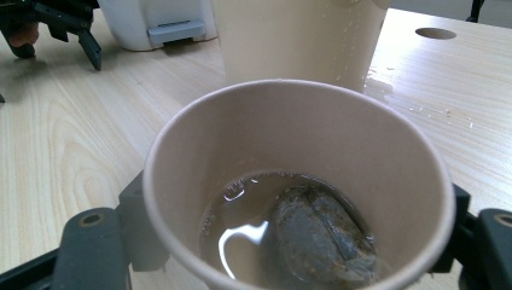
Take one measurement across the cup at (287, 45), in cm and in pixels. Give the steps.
Actual span ≈ 12.4 cm
Edges: (221, 45), (374, 45)
Span in pixels = 374 - 221 = 153 px
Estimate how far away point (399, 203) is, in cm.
8.3
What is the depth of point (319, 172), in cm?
13.0
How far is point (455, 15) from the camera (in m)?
1.274
